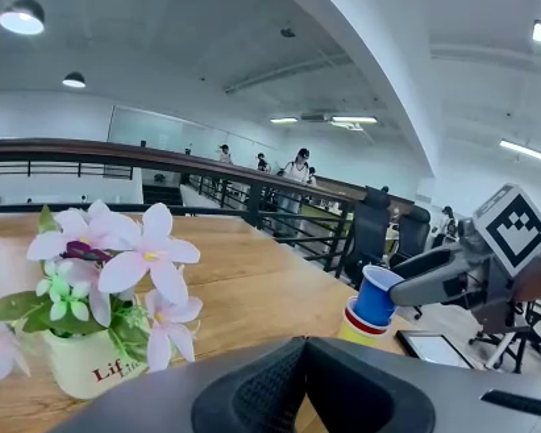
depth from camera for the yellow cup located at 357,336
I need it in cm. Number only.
22
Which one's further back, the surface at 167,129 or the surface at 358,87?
surface at 167,129
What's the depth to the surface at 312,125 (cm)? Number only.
592
